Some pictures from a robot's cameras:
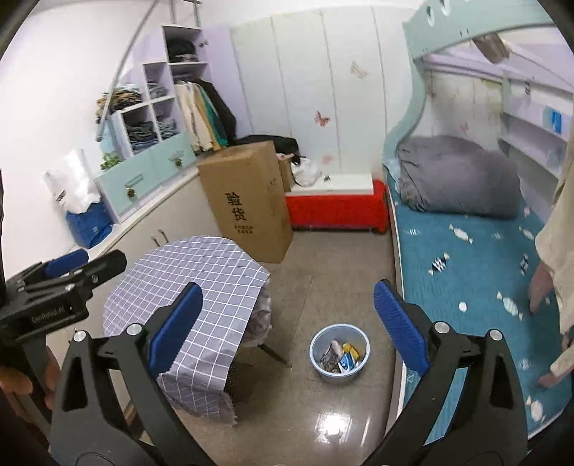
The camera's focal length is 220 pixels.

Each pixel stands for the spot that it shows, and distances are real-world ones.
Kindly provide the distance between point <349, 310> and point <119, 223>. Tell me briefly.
roughly 1.41 m
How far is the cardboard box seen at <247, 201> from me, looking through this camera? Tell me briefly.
Estimated at 1.42 m.
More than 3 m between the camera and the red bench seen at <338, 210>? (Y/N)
N.
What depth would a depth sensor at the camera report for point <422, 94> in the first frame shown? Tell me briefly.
1.25 m from the camera.
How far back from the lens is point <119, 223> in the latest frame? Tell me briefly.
Roughly 0.95 m.
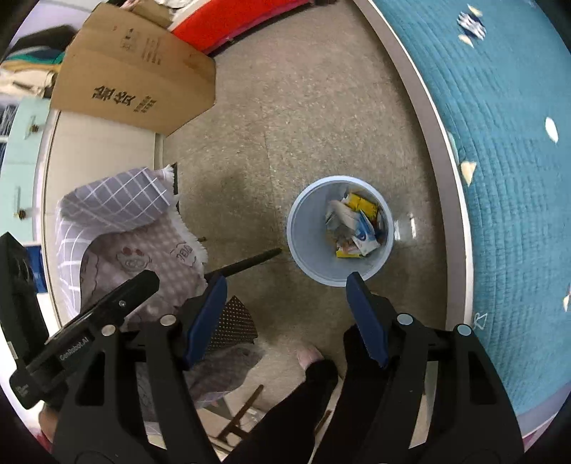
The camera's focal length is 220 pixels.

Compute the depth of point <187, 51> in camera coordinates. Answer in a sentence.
Its depth is about 0.79 m.
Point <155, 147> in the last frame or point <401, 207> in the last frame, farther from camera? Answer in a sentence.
Point <155, 147> in the last frame, it's more distant.
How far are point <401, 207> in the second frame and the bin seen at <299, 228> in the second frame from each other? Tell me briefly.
About 0.35 m, straight-line.
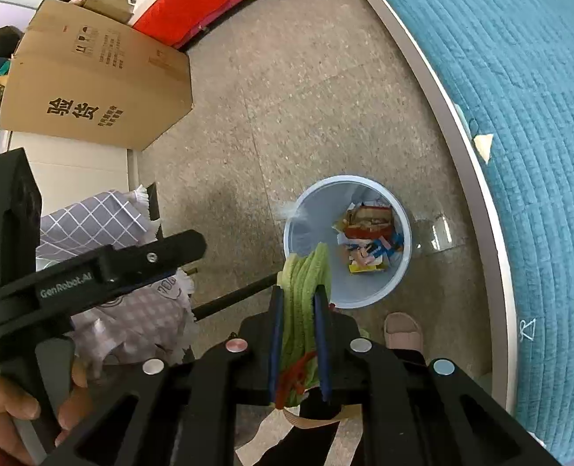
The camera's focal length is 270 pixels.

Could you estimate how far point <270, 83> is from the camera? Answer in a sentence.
I'd say 0.86 m.
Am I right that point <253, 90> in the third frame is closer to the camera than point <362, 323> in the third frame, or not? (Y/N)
N.
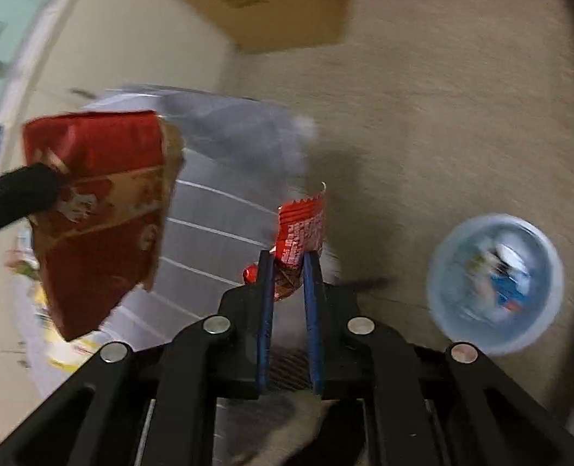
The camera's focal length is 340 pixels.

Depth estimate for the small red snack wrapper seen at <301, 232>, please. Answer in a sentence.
It's 0.13 m away.
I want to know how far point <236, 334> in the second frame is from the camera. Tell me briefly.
About 0.58 m from the camera.
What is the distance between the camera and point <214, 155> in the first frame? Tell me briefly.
Estimated at 1.45 m.
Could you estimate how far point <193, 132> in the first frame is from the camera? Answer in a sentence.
It's about 1.37 m away.
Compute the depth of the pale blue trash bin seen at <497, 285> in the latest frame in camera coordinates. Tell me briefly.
Maybe 0.69 m.
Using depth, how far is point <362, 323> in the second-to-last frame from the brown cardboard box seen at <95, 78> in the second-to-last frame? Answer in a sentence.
My estimate is 1.20 m.
